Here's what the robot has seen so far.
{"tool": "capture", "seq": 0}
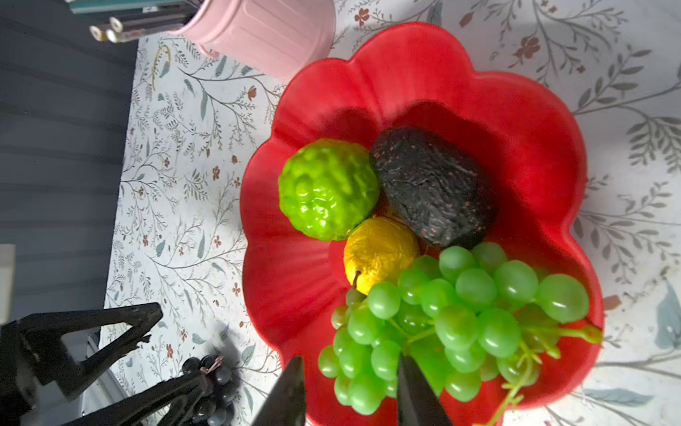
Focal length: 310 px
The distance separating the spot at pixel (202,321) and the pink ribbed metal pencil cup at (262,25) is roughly 0.334 meters.
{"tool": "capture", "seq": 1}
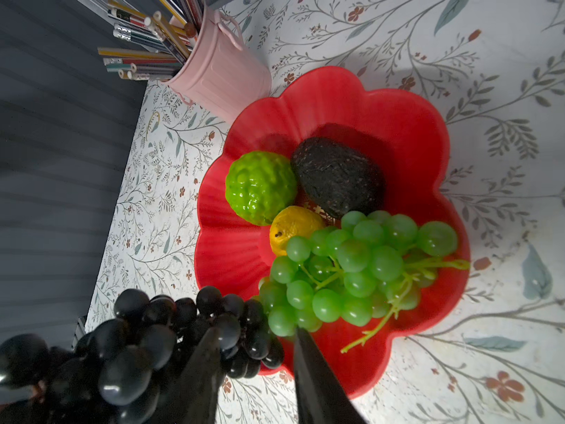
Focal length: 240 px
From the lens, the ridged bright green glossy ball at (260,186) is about 0.212 meters away.
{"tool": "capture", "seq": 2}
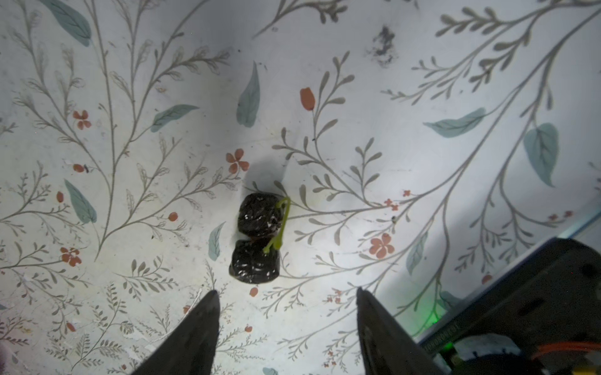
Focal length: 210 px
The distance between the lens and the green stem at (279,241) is 0.133 meters.
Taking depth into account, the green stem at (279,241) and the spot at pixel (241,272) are 0.028 meters apart.
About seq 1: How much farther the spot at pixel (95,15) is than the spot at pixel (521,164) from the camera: 0.332 meters.
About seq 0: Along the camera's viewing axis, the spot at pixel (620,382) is 0.163 meters out.
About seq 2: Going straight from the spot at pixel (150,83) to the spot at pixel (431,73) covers 0.153 meters.
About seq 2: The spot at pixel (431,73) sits 0.105 meters from the camera.
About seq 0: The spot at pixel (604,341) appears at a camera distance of 0.166 meters.
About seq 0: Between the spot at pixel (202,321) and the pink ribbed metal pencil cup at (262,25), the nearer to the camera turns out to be the pink ribbed metal pencil cup at (262,25).
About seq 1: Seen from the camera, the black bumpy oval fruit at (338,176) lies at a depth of 0.181 meters.
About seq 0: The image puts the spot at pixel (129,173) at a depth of 0.540 meters.
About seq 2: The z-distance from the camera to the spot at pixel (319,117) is 0.117 meters.
